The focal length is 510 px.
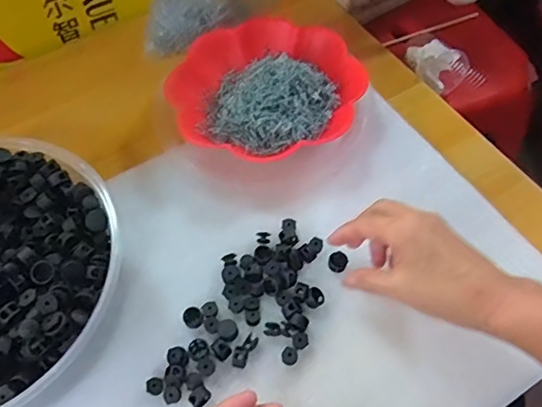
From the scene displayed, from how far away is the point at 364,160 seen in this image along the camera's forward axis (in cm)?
54.1

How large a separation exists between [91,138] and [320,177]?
312 millimetres

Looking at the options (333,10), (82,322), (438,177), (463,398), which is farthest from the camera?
(333,10)

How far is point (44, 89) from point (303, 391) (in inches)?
20.27

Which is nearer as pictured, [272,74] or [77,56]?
[272,74]

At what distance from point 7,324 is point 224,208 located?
226mm

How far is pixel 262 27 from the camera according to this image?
0.61m

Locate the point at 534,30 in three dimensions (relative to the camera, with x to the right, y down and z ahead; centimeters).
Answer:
(54.8, -36.0, 105.1)

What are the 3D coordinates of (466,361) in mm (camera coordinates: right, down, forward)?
(163, 131, 419)

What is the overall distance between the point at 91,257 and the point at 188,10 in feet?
1.10

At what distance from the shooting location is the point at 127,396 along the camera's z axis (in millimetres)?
437

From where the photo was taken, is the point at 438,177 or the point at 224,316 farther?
the point at 438,177

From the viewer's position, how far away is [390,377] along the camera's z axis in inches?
17.04

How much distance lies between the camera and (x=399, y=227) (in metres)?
0.40

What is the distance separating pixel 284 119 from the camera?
537mm

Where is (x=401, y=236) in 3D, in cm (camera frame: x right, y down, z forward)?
(10.1, 2.6, 39.2)

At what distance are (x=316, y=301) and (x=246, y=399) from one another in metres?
0.12

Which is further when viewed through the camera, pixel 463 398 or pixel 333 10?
pixel 333 10

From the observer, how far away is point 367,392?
0.43 m

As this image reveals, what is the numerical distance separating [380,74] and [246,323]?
1.235 ft

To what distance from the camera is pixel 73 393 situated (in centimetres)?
43.7

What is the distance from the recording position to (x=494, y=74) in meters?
0.72

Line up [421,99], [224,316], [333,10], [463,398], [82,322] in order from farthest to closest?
1. [333,10]
2. [421,99]
3. [224,316]
4. [463,398]
5. [82,322]
